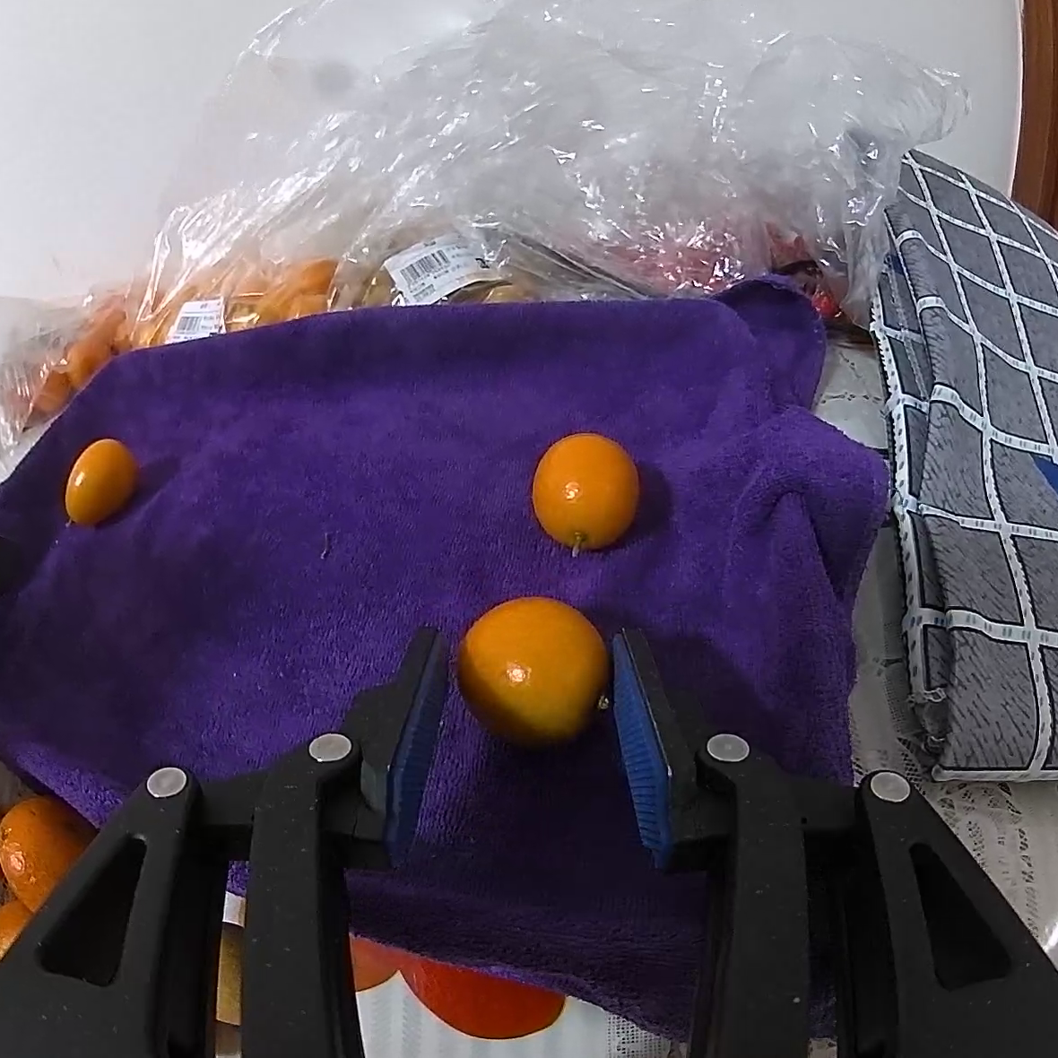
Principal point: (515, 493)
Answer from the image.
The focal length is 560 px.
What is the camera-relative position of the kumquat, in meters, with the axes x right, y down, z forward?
[0.001, 0.034, 0.108]
